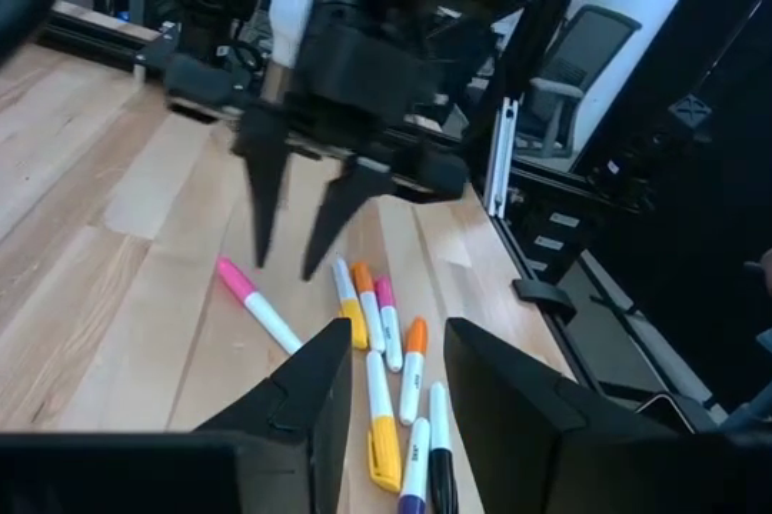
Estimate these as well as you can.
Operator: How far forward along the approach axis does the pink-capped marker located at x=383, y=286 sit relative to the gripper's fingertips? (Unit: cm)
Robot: 22.1 centimetres
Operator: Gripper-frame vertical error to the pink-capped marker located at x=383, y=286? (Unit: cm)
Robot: down 8.0 centimetres
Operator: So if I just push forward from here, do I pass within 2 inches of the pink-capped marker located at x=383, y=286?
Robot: no
